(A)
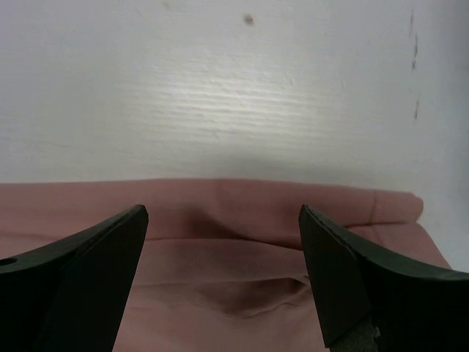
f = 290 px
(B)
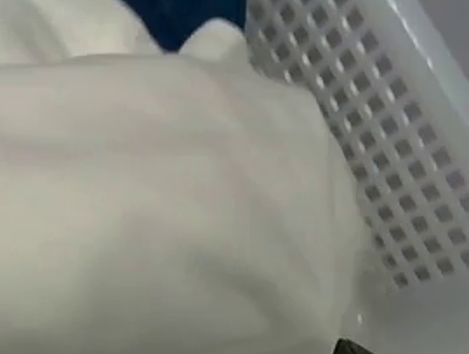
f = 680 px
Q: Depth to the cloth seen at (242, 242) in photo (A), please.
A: It's about 19.7 cm away.
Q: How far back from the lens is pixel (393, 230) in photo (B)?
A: About 30.3 cm from the camera.
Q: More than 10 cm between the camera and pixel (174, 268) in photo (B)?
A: yes
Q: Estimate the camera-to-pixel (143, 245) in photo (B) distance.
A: Around 16.9 cm.
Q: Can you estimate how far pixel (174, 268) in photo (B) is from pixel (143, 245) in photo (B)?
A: ~1.1 cm
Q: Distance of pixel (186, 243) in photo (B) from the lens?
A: Roughly 17.5 cm.
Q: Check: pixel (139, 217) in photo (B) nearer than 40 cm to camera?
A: yes
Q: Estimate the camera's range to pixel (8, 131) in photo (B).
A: Approximately 17.1 cm.
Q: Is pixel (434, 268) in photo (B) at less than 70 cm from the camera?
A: yes
